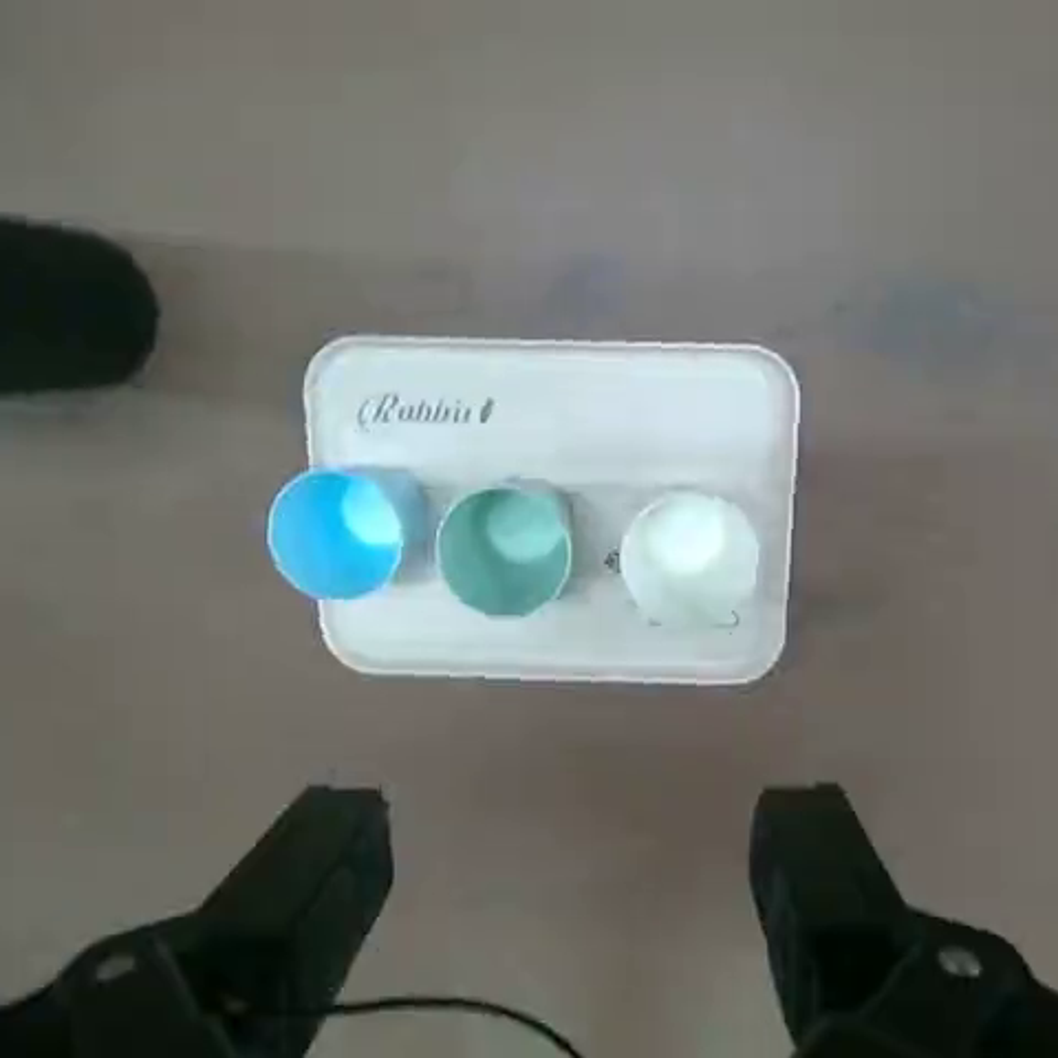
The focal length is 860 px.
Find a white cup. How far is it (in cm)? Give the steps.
Pixel: (691, 556)
Edges: (620, 553), (756, 562)
Span in pixels = sqrt((756 - 620)^2 + (562 - 553)^2) = 136 px
Physical span ≈ 8.9 cm
Depth = focal length * physical span / span in pixels = 860 * 8.9 / 136 = 56.3 cm
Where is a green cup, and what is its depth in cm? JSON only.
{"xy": [505, 547], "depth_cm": 55.0}
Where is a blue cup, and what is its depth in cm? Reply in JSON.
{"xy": [342, 534], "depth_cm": 52.6}
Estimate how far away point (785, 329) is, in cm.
52.2
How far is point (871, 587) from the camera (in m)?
0.559
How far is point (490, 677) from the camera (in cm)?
58.3
